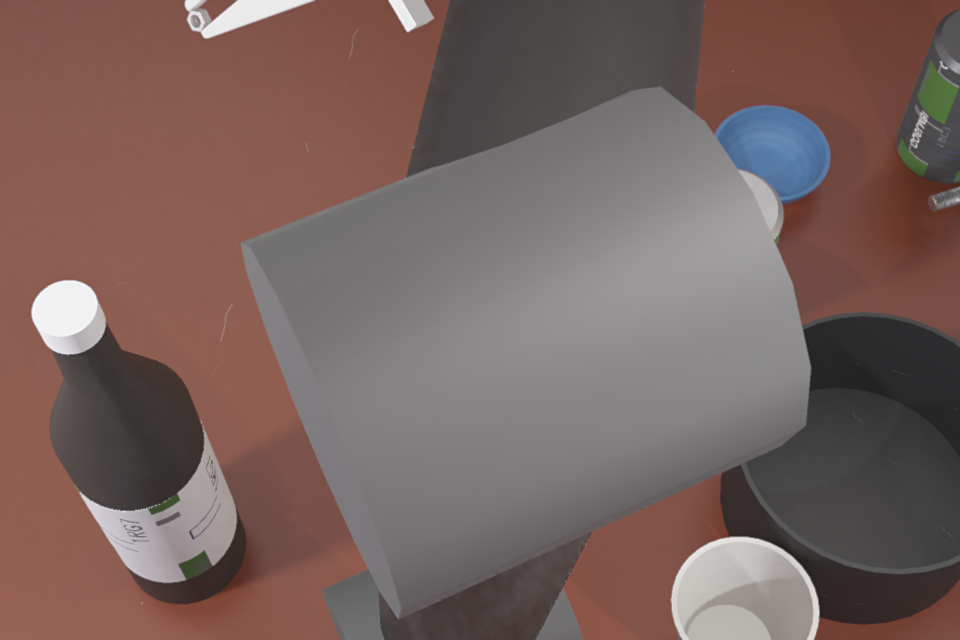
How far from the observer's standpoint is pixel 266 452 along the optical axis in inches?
38.95

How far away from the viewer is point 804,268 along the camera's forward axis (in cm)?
105.2

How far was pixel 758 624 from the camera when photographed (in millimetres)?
920

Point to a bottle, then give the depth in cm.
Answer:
(138, 454), 77.0 cm

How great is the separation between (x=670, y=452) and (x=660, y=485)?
0.036 feet

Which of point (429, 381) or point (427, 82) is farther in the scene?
point (427, 82)

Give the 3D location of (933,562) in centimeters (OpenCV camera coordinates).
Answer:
(28.4, 15.2, 93.8)

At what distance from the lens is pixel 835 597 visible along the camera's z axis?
0.889m

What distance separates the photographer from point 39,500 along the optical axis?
0.975m

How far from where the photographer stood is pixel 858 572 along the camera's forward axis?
2.777ft

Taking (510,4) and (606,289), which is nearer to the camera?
(606,289)

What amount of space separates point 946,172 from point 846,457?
0.236 meters

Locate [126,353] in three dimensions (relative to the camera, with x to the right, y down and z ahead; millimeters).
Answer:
(-180, 17, 763)

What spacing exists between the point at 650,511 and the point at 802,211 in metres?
0.261

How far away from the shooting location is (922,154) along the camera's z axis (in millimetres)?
1066

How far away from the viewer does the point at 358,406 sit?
0.970 feet

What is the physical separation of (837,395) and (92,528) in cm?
49.5
